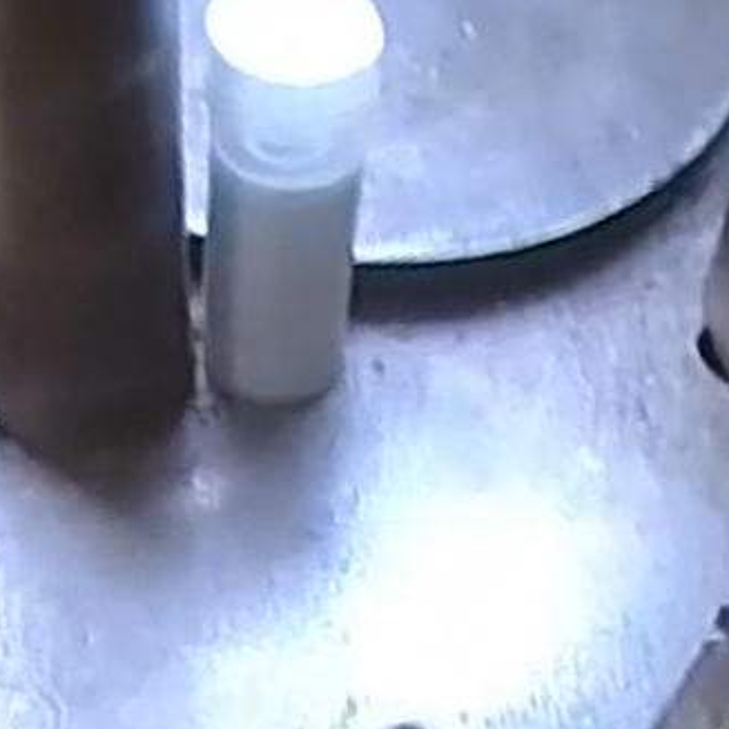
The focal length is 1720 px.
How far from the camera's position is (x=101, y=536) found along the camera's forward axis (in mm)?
475

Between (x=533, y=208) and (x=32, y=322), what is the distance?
0.528ft

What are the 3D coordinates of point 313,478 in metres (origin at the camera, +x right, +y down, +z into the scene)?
(-0.015, 0.032, 0.488)

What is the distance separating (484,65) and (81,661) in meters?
0.244

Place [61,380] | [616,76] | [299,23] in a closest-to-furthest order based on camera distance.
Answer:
1. [299,23]
2. [61,380]
3. [616,76]

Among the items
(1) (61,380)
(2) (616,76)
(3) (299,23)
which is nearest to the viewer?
(3) (299,23)

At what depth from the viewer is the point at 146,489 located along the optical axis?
48.4cm

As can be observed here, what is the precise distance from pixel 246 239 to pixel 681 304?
0.503 feet

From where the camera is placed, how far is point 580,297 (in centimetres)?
53.5

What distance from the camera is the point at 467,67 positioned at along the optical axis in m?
0.570

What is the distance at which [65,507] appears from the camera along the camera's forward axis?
480 millimetres

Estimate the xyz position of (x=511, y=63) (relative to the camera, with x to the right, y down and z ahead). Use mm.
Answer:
(49, -100, 574)

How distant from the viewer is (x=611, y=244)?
552 mm

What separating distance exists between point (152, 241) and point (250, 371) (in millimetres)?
60

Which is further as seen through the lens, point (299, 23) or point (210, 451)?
point (210, 451)

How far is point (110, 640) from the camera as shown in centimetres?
45.2

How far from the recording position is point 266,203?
44.5 centimetres

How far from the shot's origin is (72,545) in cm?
47.2

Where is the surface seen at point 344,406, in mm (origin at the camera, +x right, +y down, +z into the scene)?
(-6, 12, 504)

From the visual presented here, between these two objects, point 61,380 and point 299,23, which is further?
point 61,380

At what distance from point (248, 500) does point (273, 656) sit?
52mm

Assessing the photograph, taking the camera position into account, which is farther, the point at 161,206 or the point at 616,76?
the point at 616,76

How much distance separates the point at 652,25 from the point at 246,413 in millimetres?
203
